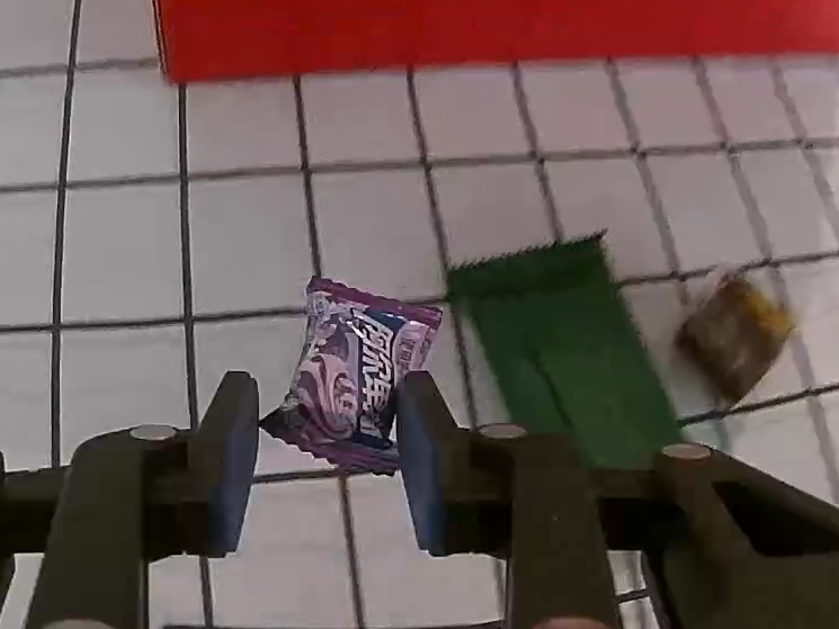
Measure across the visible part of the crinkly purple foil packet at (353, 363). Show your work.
Physical size ≈ 3.3 cm
Edge pixels: (325, 459), (374, 296)
Size in the image = √((374 − 325)² + (459 − 296)²) = 170 px
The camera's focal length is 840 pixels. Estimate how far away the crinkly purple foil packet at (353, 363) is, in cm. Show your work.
Distance = focal length × physical size ÷ size in the image = 840 × 3.3 ÷ 170 = 16.3 cm
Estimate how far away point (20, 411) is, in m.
0.216
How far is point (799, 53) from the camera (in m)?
0.310
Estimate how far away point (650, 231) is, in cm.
26.2
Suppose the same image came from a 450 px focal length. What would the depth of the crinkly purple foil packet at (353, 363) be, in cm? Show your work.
Distance = focal length × physical size ÷ size in the image = 450 × 3.3 ÷ 170 = 8.7 cm
